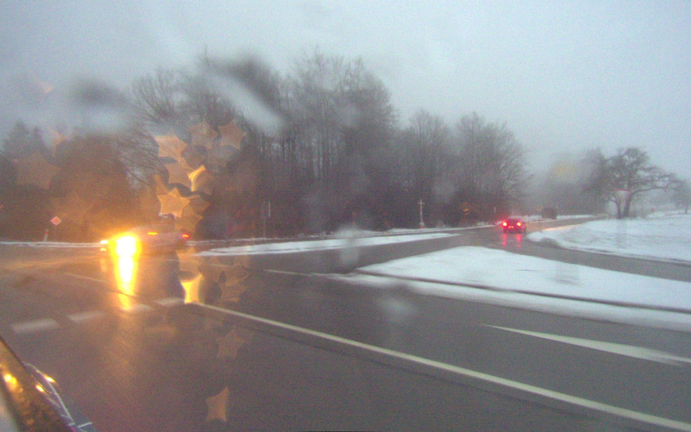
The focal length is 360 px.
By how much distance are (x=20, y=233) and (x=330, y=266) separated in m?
59.5

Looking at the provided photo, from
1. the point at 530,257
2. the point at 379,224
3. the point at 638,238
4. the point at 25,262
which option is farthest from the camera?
the point at 379,224

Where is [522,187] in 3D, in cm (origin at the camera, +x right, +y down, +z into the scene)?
(1796, -258, 3533)

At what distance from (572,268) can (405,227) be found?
41314 mm

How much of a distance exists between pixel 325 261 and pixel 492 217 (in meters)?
56.5

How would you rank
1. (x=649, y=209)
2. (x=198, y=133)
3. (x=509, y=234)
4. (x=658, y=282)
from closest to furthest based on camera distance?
(x=198, y=133)
(x=658, y=282)
(x=649, y=209)
(x=509, y=234)

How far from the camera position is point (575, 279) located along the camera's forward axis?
741cm

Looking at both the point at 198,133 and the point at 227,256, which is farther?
the point at 227,256

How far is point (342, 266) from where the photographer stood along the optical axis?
11.7 meters

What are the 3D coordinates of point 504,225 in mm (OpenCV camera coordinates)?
(16451, 1039, 36026)

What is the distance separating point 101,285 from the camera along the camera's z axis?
28.6 ft

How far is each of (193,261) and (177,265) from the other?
5.55 ft

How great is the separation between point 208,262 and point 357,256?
5.85 m

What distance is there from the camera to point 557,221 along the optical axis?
33795mm

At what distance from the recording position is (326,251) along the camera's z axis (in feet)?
59.0

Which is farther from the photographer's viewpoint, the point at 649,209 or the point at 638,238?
the point at 638,238

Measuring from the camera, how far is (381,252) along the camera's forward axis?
16.5 m

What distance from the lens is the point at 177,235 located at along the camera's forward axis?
18.3 metres

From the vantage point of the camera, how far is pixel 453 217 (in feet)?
180

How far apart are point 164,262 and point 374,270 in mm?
8760

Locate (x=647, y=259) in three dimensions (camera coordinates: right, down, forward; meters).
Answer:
(12.12, 1.72, 14.18)

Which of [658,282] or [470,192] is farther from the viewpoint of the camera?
[470,192]

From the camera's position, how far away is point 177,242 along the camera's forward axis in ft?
60.3
